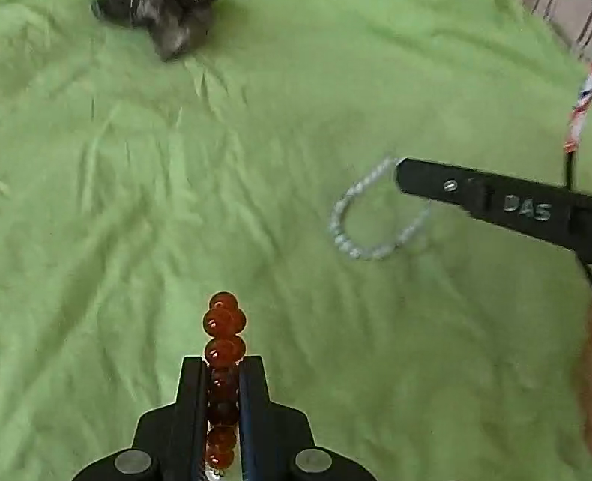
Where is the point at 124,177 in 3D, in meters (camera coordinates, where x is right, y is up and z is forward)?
(-0.090, 0.034, 0.232)

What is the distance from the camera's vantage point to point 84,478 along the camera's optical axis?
67 millimetres

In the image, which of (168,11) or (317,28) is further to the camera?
(317,28)

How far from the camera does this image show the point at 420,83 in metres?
0.390

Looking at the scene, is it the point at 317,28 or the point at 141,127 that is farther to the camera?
the point at 317,28

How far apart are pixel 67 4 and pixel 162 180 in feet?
0.709

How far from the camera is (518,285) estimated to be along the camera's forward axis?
262 millimetres

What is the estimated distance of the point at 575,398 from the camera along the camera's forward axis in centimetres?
21.7

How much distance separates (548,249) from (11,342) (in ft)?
1.069

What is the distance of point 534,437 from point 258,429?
17.9 centimetres

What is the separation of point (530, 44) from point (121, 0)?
1.576 feet

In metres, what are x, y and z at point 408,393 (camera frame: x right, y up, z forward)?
(0.053, -0.069, 0.199)

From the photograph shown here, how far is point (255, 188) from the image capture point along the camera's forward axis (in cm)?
25.3

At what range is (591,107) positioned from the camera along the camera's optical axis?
0.461 meters

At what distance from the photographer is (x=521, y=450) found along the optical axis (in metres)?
0.190

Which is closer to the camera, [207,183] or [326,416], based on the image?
[326,416]

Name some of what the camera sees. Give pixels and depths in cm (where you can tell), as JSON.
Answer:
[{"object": "green sheet", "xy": [3, 216], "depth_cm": 19.5}, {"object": "red bead bracelet", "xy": [225, 324]}]

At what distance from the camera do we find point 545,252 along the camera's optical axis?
0.288 meters
